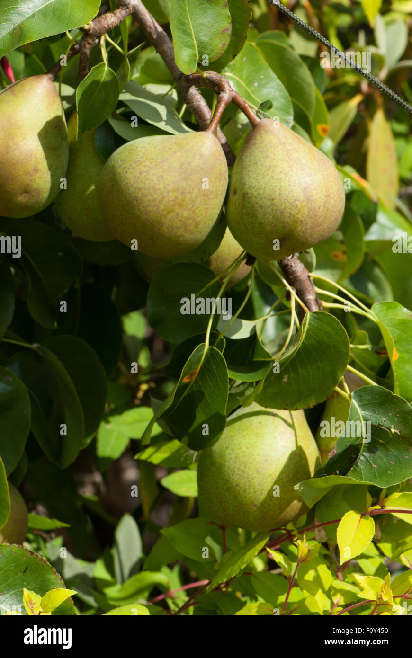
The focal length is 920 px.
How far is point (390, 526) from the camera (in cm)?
54.3
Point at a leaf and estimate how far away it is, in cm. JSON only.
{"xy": [51, 404], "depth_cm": 62.1}
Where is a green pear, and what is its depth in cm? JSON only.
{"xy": [282, 194], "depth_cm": 49.1}
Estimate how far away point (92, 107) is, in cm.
52.6
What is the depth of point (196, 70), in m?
0.544
